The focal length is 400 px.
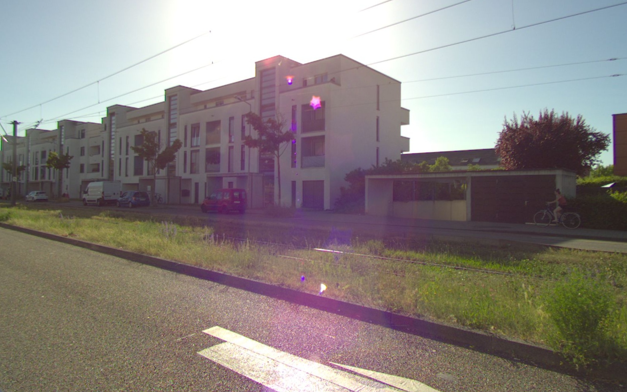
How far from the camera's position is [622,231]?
16.3m

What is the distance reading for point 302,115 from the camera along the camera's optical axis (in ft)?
108

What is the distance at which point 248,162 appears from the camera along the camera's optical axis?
121 feet

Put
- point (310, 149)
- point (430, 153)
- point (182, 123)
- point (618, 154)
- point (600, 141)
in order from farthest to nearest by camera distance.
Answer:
point (430, 153), point (182, 123), point (310, 149), point (600, 141), point (618, 154)

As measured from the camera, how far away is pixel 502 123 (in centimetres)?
2746

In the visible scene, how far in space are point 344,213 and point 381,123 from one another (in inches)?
511

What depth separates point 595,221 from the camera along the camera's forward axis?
58.4 ft

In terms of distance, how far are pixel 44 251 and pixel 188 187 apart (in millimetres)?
37569

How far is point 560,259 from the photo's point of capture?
9034mm

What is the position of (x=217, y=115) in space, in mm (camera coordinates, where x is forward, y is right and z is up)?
(39739, -9764, 8002)

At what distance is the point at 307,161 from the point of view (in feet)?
107

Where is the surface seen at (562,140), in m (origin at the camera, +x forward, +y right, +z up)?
(24.10, 14.56, 3.22)

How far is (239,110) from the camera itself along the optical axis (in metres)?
37.7

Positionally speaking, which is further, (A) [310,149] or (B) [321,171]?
(A) [310,149]

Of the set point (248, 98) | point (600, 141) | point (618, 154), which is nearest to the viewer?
point (618, 154)

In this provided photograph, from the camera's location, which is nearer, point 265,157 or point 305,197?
point 305,197

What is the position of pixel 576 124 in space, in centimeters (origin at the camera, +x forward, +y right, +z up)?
(2460, 1573, 420)

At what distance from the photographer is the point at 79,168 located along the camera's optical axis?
6484cm

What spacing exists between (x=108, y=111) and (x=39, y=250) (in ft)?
175

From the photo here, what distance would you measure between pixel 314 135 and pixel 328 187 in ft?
14.3

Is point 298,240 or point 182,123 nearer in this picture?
point 298,240

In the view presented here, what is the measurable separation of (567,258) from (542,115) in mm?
21903

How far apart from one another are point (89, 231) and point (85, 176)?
61.2m
